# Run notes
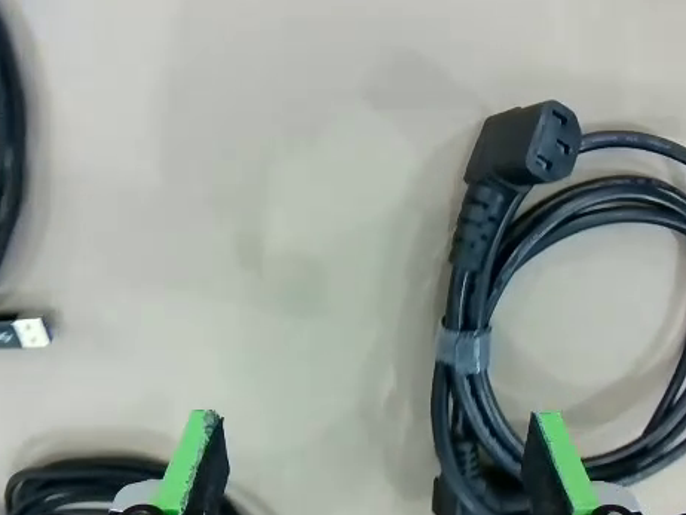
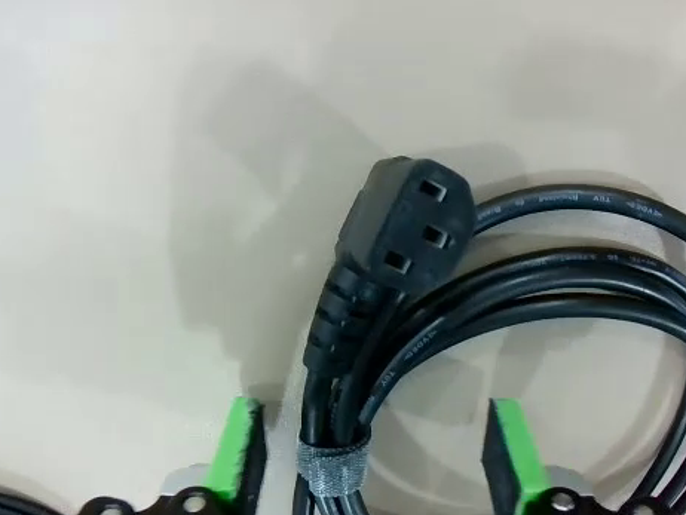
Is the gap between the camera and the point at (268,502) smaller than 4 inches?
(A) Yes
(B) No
B
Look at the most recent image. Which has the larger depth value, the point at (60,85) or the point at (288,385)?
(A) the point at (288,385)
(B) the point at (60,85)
A
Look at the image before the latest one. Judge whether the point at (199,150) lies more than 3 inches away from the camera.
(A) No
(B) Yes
B
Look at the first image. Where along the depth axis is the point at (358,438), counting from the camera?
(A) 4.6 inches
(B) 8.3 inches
B
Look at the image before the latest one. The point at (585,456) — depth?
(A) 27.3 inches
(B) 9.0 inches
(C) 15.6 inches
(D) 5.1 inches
B
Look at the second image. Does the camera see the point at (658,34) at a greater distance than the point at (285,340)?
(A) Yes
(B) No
B
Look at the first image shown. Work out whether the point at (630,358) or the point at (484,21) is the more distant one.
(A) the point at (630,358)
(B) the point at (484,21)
A
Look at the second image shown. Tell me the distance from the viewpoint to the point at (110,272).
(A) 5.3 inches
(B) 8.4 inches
A
